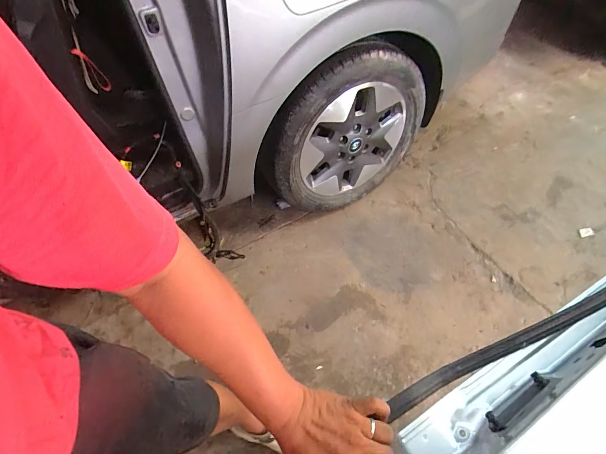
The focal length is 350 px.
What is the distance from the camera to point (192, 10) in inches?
30.87

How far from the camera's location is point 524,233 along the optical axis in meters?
1.500

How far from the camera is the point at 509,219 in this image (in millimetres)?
1563

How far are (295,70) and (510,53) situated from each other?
203.2 centimetres

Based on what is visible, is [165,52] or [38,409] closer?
[38,409]

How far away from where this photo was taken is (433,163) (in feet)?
5.839

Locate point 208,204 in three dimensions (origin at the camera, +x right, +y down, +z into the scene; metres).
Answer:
(-0.319, -0.077, 1.186)

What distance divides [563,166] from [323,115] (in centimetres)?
134.9

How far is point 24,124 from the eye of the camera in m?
0.182

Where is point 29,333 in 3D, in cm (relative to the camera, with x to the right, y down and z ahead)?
(-35.8, 14.0, 45.8)

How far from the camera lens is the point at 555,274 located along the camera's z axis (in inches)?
53.44

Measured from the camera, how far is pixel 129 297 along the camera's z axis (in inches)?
13.33

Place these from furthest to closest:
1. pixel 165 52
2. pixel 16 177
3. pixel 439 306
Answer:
pixel 439 306
pixel 165 52
pixel 16 177

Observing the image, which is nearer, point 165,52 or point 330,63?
point 165,52

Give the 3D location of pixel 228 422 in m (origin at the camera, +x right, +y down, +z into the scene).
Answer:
(-0.185, 0.483, 0.862)

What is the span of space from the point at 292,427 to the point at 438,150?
170.1cm

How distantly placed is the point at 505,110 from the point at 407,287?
1335 mm

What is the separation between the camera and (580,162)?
1.733 meters

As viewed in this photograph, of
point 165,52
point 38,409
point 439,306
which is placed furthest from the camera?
point 439,306

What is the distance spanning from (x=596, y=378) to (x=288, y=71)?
95.8 centimetres

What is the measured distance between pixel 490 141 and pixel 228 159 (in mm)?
1483

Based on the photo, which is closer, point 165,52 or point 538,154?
point 165,52

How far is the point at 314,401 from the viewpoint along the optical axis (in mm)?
438
